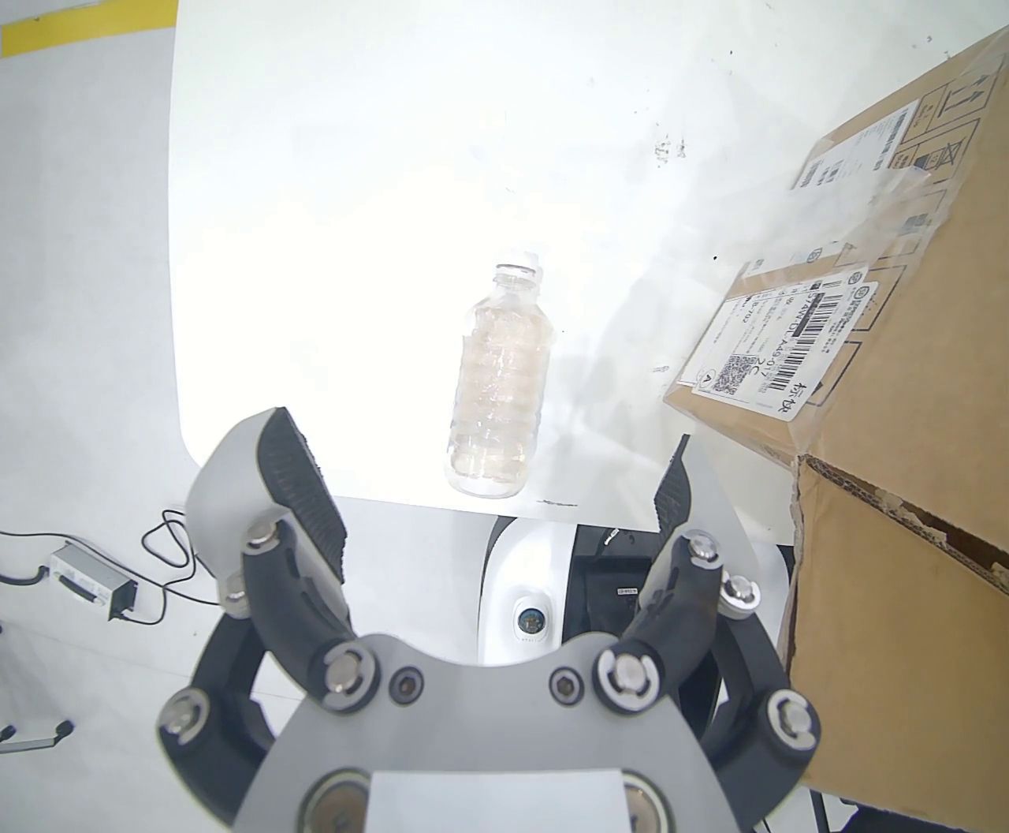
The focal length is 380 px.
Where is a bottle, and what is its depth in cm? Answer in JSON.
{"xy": [497, 379], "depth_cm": 27.1}
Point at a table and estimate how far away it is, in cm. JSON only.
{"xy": [331, 158], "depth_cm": 29.1}
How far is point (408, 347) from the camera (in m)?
0.320
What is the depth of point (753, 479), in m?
0.327
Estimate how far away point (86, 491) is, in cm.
106.2
